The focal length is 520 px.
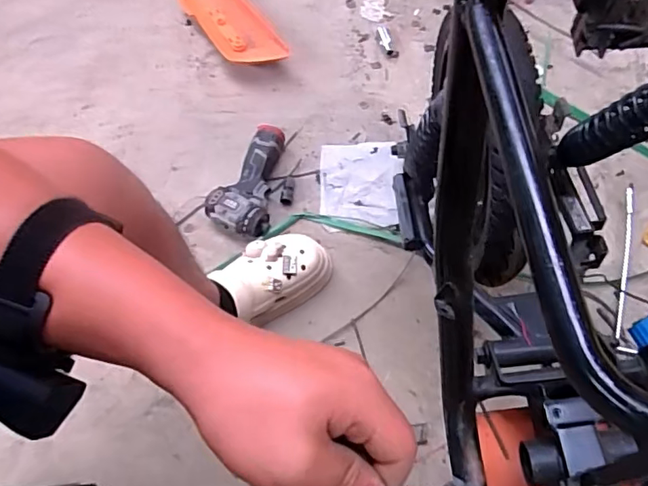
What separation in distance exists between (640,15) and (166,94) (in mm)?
964

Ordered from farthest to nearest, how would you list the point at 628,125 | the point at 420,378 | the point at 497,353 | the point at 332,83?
the point at 332,83 → the point at 420,378 → the point at 497,353 → the point at 628,125

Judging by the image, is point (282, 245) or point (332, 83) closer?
point (282, 245)

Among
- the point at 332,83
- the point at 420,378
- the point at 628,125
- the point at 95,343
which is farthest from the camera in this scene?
the point at 332,83

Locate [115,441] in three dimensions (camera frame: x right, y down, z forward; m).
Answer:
(-0.302, 0.290, 0.845)

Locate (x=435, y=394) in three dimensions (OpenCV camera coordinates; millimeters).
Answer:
(178, 235, 825)

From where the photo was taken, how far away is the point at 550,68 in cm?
108.3

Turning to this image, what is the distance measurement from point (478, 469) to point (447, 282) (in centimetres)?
21.0

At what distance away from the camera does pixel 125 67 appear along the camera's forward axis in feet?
3.704

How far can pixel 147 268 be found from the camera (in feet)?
0.963

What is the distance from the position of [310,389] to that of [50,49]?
1200 millimetres

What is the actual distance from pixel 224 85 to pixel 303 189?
1.005 feet

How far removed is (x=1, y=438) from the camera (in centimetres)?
86.3

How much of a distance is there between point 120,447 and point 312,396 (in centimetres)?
68.7

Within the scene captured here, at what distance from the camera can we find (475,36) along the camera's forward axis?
308 mm

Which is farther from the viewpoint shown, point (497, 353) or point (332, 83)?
point (332, 83)

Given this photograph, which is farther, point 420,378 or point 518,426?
point 420,378

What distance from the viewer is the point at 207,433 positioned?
0.847 feet

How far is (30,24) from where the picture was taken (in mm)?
1226

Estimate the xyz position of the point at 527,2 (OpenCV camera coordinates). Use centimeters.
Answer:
(48.1, -57.1, 115.0)

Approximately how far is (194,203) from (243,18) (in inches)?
17.57

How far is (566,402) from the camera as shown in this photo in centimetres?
48.2

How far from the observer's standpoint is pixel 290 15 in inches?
45.78
